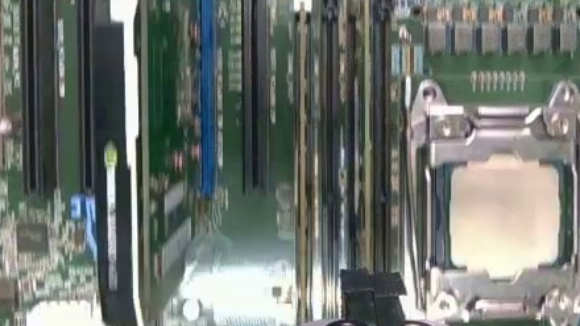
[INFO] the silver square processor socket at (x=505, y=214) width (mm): 44
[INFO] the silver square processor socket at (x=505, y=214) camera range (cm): 20.2
